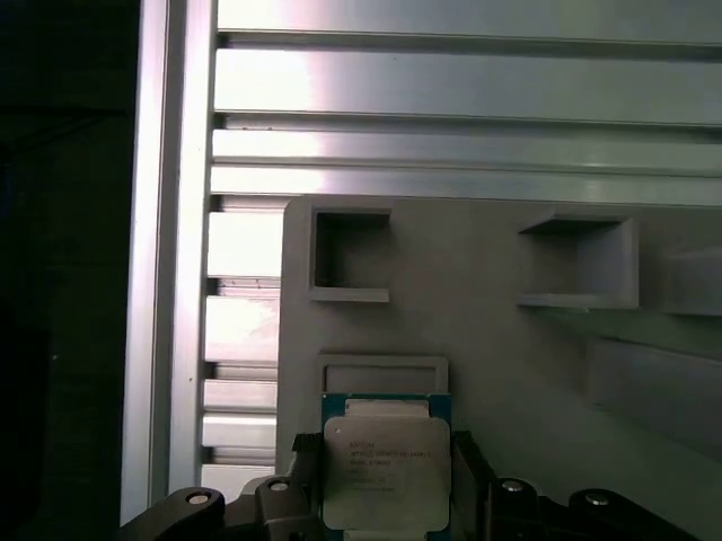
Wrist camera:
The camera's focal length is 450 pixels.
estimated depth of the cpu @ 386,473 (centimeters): 15
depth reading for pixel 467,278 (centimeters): 21
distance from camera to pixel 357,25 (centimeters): 22
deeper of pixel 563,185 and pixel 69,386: pixel 69,386
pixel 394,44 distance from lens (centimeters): 22
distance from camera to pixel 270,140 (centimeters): 22
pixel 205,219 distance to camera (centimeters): 21
